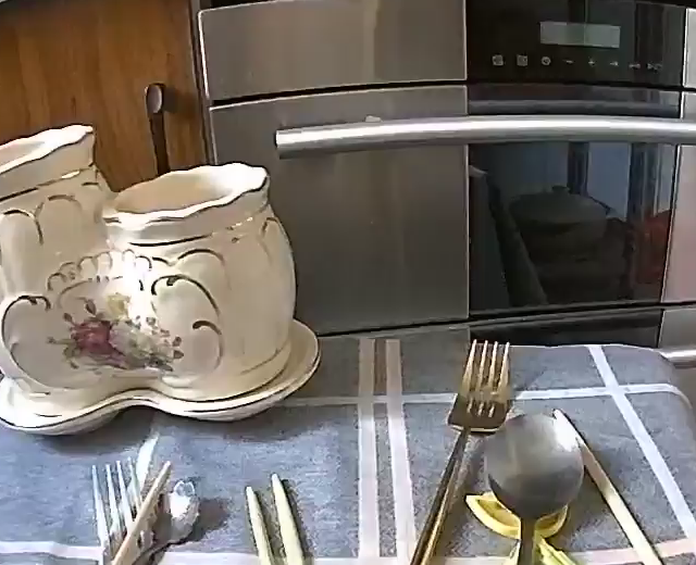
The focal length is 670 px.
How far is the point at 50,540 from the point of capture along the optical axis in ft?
0.85

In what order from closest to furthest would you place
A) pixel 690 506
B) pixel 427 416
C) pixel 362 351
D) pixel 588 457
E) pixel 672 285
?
pixel 690 506, pixel 588 457, pixel 427 416, pixel 362 351, pixel 672 285

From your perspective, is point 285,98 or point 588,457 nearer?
point 588,457

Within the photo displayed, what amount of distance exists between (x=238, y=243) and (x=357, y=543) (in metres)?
0.14

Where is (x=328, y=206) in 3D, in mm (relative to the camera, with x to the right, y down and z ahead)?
(-15, -60, 529)

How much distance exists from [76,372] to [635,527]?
26.3cm

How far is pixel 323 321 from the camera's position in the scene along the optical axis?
0.57 m

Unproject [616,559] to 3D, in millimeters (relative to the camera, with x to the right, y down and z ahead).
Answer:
(101, 102, 222)

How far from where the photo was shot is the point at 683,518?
23.4 cm

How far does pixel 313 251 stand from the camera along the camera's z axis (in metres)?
0.54

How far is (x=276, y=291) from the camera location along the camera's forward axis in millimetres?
313

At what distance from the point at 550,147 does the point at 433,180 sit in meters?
0.10

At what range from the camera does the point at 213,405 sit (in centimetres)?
31.2

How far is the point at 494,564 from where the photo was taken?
22.9 centimetres

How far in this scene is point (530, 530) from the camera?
0.738 ft

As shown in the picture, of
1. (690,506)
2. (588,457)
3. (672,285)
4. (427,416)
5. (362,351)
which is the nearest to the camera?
(690,506)

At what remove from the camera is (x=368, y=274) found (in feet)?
1.82

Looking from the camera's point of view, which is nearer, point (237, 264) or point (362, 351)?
point (237, 264)

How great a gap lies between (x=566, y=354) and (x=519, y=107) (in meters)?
0.23

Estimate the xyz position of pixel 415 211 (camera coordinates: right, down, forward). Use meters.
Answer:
(0.054, -0.058, 0.536)

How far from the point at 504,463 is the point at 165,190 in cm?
21.3

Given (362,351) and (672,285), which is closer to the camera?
(362,351)

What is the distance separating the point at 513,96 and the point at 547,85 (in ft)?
0.10
